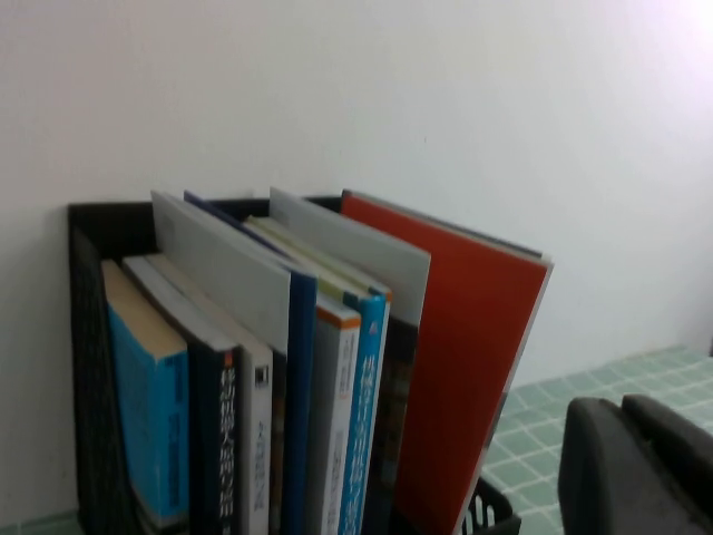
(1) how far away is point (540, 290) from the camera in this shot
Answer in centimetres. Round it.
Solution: Maybe 46 centimeters.
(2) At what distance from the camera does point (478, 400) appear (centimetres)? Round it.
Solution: Estimated at 48 centimeters.
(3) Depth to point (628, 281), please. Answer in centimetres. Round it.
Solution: Looks like 102 centimeters.
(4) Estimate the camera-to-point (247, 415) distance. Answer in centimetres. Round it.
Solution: Close to 39 centimeters.
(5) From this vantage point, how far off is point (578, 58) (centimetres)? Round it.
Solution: 79 centimeters, roughly.
